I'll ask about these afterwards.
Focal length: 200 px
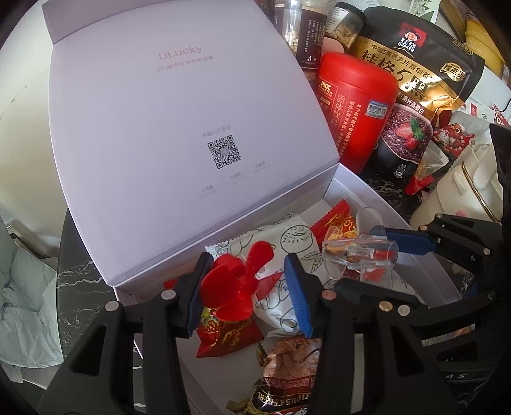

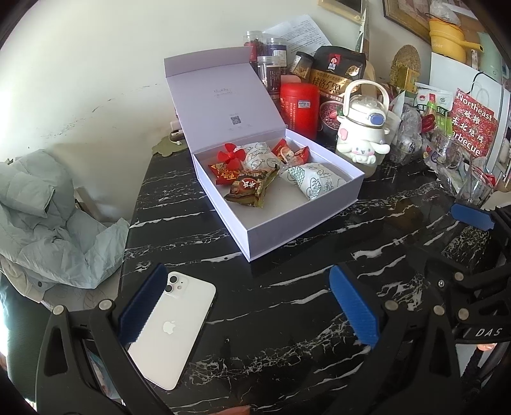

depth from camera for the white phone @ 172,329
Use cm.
17.5 centimeters
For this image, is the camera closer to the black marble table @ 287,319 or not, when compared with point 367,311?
No
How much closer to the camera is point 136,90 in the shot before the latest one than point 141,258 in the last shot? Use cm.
15.6 centimeters
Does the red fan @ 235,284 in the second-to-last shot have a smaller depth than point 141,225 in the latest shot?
Yes
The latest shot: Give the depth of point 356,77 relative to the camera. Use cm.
34.0 centimeters
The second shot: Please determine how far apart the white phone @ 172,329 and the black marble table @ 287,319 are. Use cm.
12.9 centimeters
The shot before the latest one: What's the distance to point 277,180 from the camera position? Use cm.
14.5 centimeters
